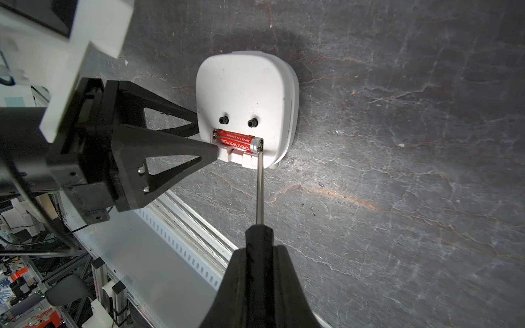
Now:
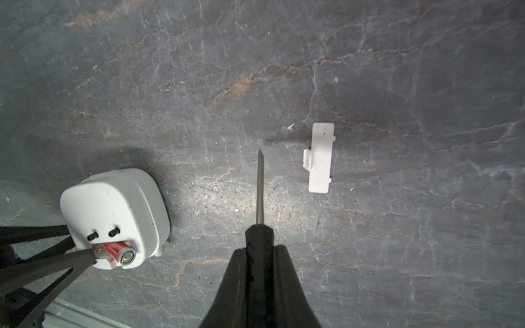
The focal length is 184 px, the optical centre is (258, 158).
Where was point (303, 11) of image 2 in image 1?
out of view
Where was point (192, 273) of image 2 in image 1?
[295, 197]
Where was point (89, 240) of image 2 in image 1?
[220, 123]
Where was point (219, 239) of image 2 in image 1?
[352, 172]
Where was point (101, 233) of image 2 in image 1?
[235, 120]
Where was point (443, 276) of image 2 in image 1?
out of view
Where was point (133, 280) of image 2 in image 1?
[225, 180]
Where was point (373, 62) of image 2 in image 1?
out of view
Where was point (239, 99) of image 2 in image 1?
out of view
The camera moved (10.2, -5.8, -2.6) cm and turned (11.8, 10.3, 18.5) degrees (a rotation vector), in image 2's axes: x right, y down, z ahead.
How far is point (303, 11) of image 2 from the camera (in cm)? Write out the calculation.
In image 1: out of view, so can't triangulate
Estimated depth ≈ 13.7 cm
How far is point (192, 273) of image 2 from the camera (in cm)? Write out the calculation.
In image 1: (295, 197)
Lens distortion: small, but non-square pixels can throw off triangulation
Estimated depth ≈ 22.0 cm
